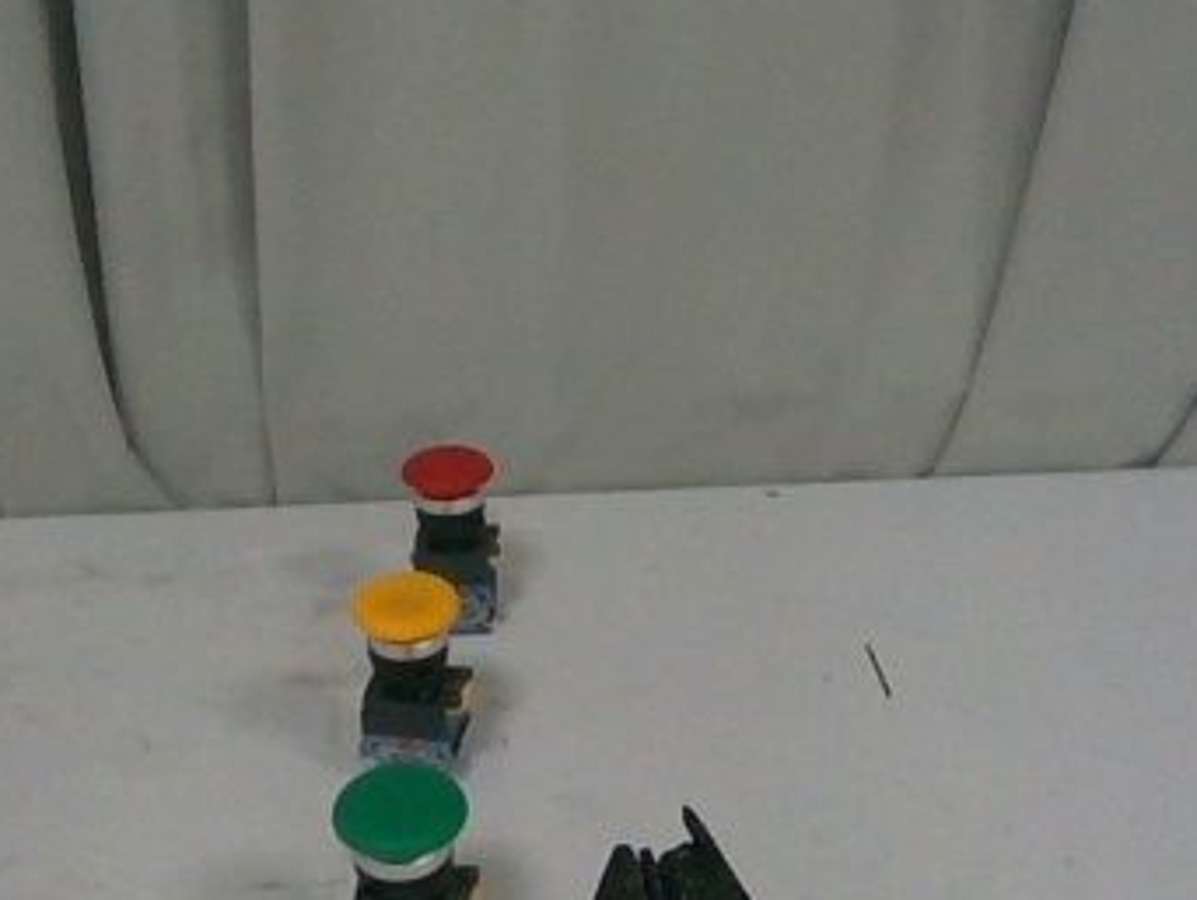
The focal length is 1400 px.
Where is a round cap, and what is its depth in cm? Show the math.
Pixel: (453, 471)
Edges: (404, 472), (491, 472)
Span in the image = 491 − 404 = 87 px
Actual span ≈ 3.6 cm
Distance from the camera = focal length × actual span ÷ span in the image = 1400 × 3.6 ÷ 87 = 57.9 cm
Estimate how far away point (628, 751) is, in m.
0.53
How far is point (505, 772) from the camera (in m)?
0.53
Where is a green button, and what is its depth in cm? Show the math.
Pixel: (397, 814)
Edges: (334, 814), (467, 814)
Span in the image = 467 − 334 = 133 px
Actual span ≈ 3.8 cm
Distance from the camera = focal length × actual span ÷ span in the image = 1400 × 3.8 ÷ 133 = 40.0 cm
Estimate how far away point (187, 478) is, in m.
0.69
